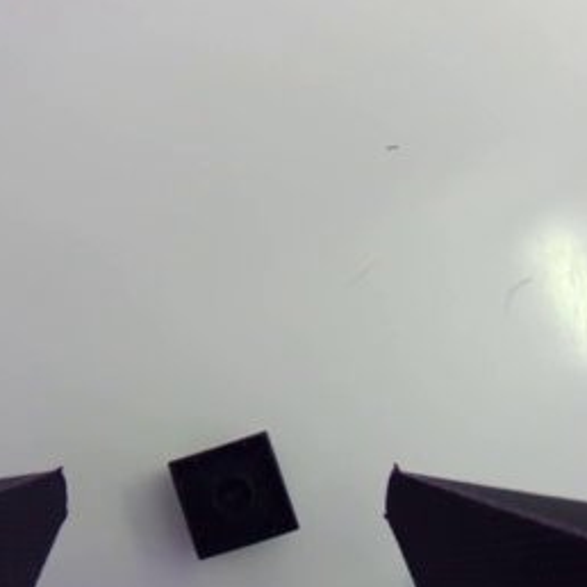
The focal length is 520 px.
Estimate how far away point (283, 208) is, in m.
0.19
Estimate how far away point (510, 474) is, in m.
0.16
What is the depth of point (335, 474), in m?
0.17
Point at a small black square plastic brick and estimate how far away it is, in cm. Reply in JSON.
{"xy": [228, 478], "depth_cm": 15.0}
